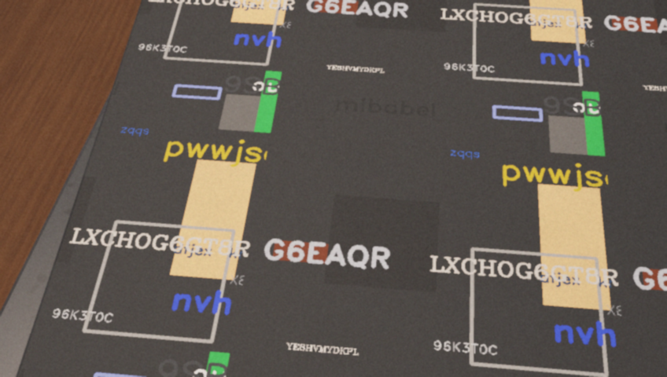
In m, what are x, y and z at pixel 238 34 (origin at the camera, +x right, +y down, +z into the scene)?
(-0.025, -0.041, 0.245)

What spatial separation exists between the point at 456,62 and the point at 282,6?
2.00 inches

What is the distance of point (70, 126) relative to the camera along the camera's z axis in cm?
136.1

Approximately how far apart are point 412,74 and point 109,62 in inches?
50.12

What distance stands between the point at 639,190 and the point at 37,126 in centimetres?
126.1

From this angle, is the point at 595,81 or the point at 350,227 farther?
the point at 595,81

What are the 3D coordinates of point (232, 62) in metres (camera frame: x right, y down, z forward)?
(-0.026, -0.033, 0.239)

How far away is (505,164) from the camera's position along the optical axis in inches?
8.56

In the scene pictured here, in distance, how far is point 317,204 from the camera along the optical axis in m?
0.211

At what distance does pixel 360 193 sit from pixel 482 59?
5.4 centimetres

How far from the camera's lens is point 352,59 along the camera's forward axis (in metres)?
0.239

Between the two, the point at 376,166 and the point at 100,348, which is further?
the point at 376,166

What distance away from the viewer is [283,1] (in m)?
0.253

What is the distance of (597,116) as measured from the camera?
0.743ft

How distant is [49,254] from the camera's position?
278 mm

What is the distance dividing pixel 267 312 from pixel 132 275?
0.102 ft

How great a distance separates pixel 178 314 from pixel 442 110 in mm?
83

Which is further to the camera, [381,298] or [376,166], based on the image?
[376,166]

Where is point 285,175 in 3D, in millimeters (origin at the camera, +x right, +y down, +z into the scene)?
(-11, -3, 216)

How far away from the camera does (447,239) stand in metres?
0.205

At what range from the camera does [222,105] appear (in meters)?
0.230
